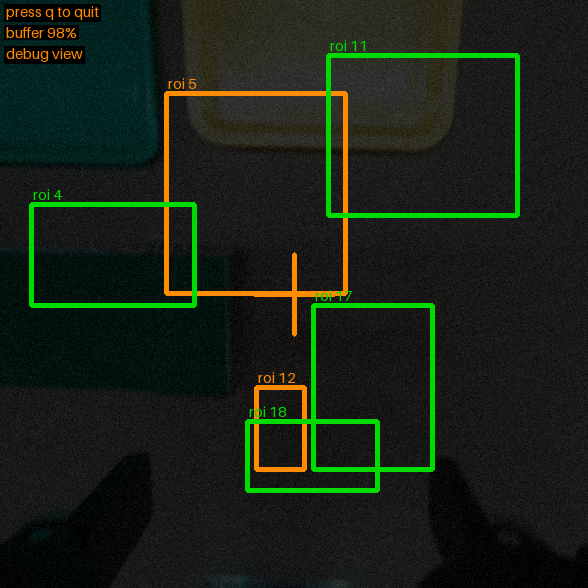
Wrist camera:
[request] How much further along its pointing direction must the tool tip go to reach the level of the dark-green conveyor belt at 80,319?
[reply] 32.5 cm
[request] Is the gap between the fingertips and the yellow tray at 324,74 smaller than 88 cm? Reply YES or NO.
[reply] YES
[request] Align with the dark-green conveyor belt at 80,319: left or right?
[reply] left
